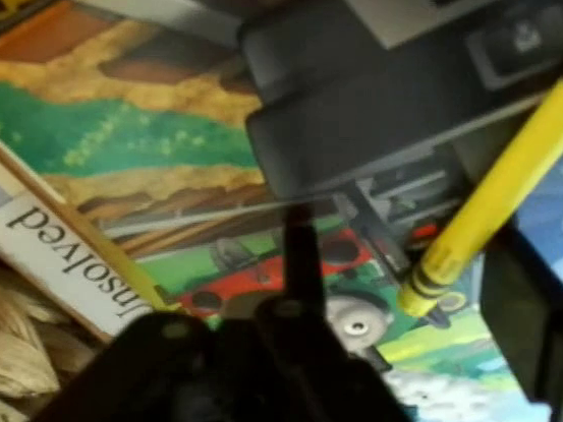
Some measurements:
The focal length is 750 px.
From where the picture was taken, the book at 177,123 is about 6 in away.
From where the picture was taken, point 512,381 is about 8 in away.
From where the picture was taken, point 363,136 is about 6 in away.
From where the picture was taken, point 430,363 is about 8 in away.
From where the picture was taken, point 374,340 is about 8 in away.
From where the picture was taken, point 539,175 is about 6 in away.
